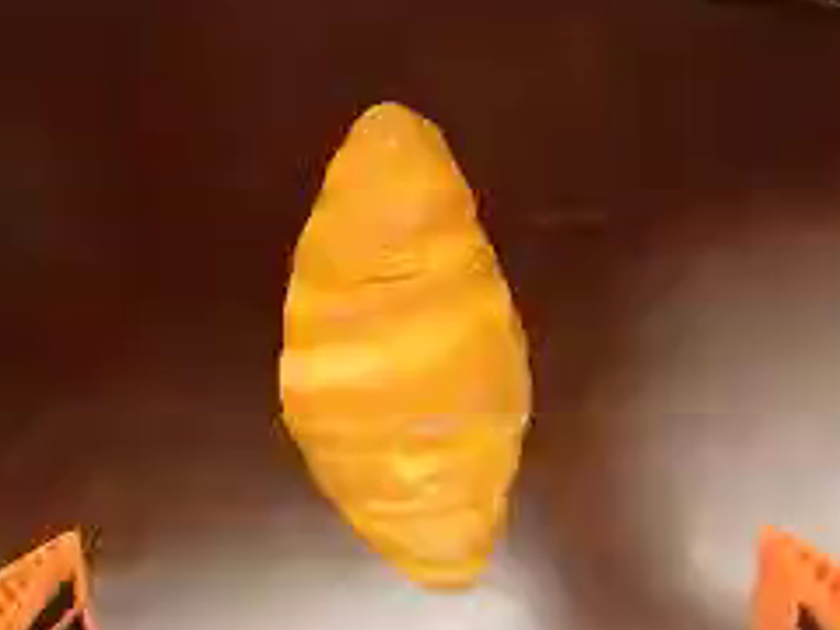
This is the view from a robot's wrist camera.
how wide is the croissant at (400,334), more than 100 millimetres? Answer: no
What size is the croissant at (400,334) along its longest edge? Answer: about 126 millimetres
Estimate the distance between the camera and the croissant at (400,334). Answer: about 209 millimetres
